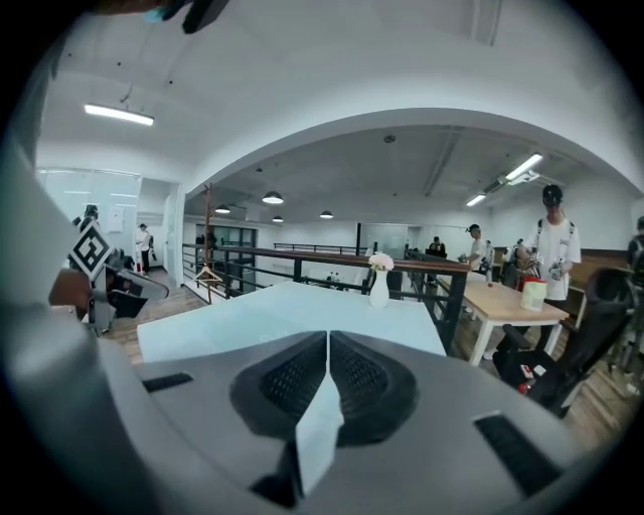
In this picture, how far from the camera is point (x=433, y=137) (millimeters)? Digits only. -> 2338
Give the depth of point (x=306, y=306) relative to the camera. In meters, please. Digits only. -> 0.752
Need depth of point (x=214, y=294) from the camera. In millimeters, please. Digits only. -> 2299
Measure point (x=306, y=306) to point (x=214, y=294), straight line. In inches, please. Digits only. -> 98.2
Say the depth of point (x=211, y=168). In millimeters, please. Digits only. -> 2013
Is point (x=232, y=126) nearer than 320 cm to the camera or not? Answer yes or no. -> Yes
